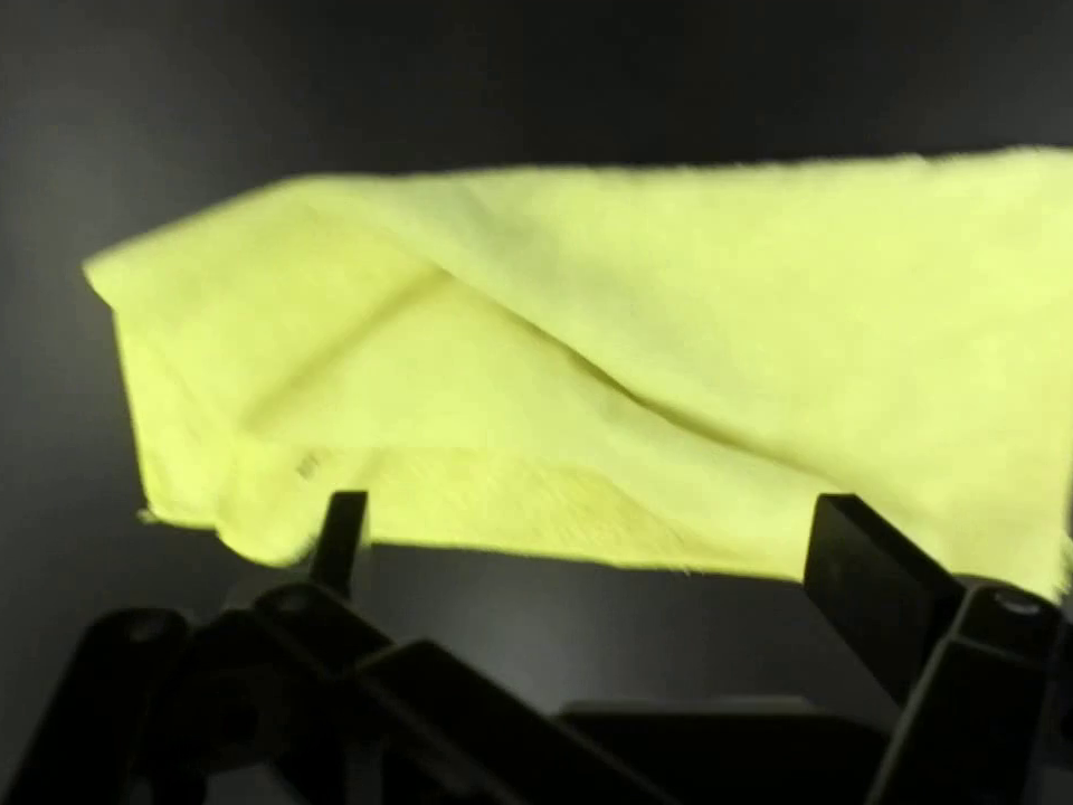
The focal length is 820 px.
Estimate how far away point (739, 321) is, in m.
0.296
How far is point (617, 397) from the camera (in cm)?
30.9
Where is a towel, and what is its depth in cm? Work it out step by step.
Position in the image: (723, 302)
Endpoints: (613, 168), (613, 566)
Span in pixels = 566 − 168 = 398 px
Actual span ≈ 15.6 cm
Distance = focal length × actual span / span in pixels = 820 × 15.6 / 398 = 32.1 cm
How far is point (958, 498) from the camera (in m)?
0.298
